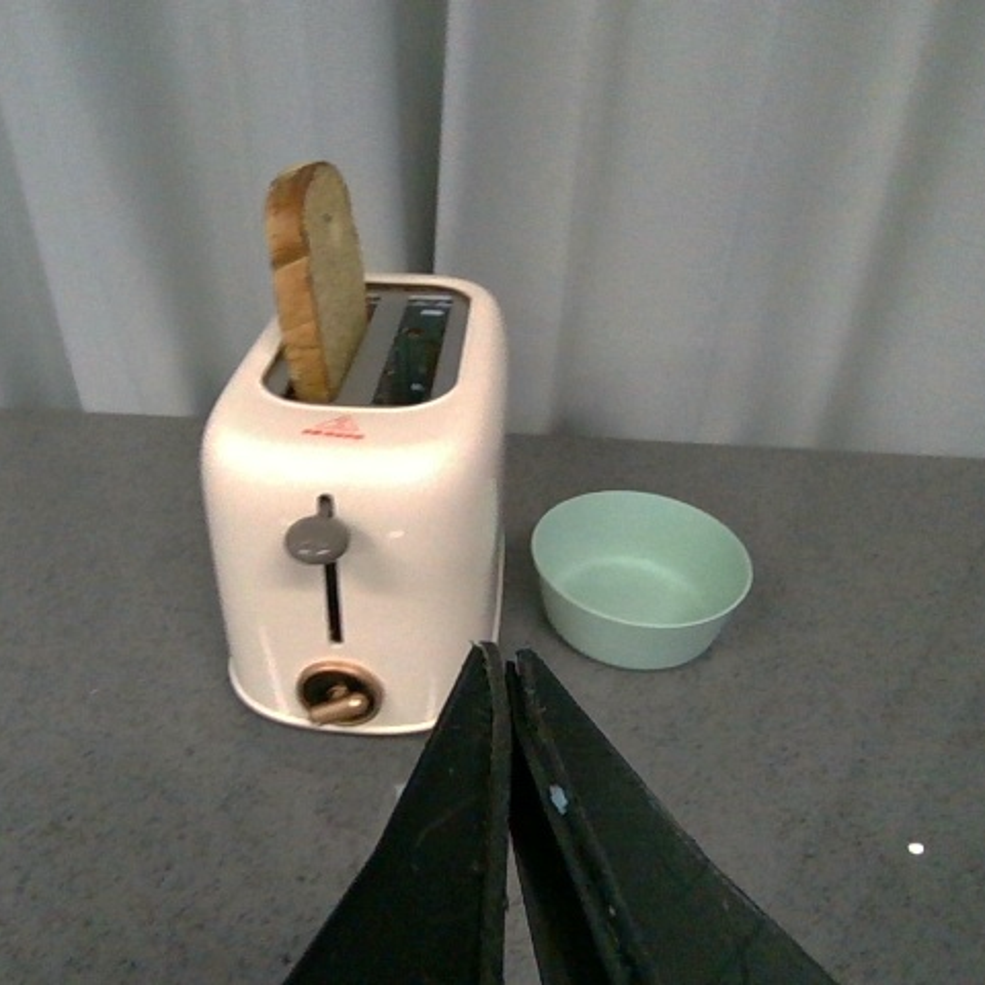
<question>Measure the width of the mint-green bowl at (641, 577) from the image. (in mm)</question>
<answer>roughly 117 millimetres</answer>
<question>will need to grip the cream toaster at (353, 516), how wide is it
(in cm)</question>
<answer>roughly 12.3 centimetres</answer>
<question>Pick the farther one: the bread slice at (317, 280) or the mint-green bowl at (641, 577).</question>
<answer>the mint-green bowl</answer>
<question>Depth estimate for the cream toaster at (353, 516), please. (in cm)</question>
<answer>roughly 31.2 centimetres</answer>
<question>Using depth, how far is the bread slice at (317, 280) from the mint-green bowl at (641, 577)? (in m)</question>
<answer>roughly 0.275 metres</answer>
